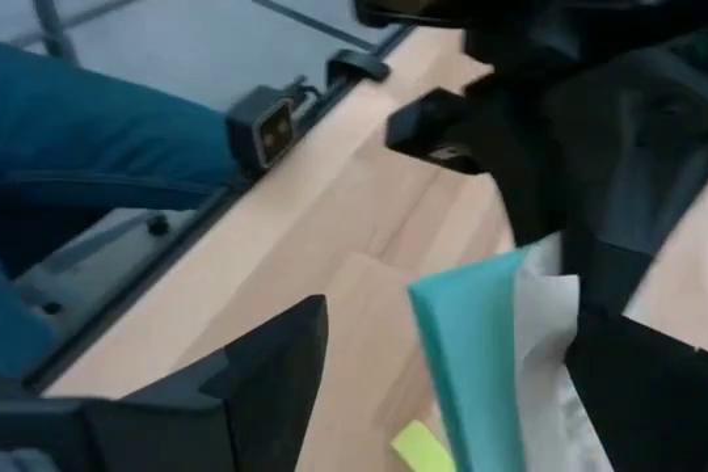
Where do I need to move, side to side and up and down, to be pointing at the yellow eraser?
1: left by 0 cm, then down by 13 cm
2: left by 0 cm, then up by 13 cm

1: left by 0 cm, then down by 13 cm

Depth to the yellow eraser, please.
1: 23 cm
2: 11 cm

1: 23 cm

